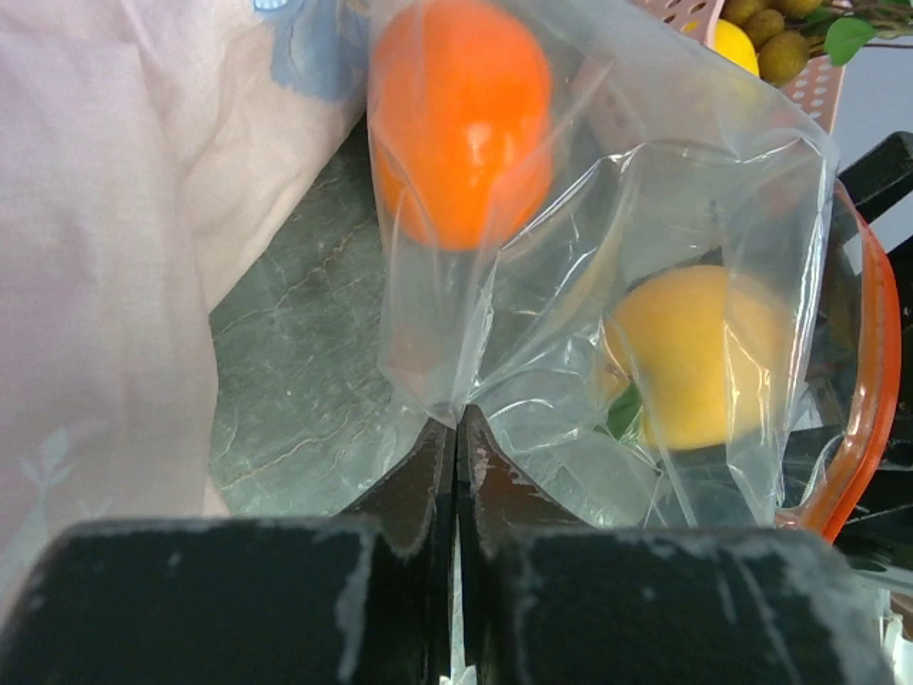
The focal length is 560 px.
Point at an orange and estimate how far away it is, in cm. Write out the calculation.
Position in the image: (461, 74)
Endpoints: (371, 125), (548, 125)
Span in pixels = 548 − 371 = 177 px
Physical span ≈ 6.0 cm
Distance from the camera = focal length × physical span ÷ span in pixels = 560 × 6.0 ÷ 177 = 19.0 cm
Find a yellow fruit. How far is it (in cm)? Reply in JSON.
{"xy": [731, 43], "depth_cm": 30.0}
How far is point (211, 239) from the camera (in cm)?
16.5
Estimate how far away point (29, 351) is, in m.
0.103
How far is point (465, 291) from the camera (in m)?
0.200
